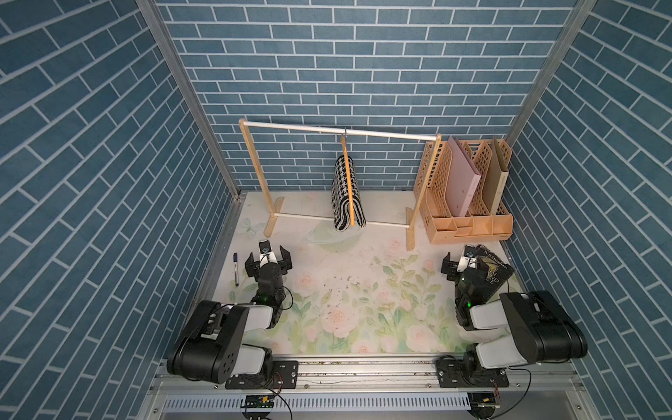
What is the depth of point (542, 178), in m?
0.89
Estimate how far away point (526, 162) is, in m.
0.96
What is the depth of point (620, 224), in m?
0.63
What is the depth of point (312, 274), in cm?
96.6
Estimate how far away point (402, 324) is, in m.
0.85
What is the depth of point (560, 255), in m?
0.81
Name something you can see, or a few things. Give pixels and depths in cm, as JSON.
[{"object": "pink folder", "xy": [464, 177], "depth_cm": 89.0}, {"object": "tan folder", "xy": [497, 173], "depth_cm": 90.1}]
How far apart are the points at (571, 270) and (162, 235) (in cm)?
122.8
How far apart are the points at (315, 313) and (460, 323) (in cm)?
45.4
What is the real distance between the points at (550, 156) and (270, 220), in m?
1.07
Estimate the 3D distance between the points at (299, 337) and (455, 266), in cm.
55.3
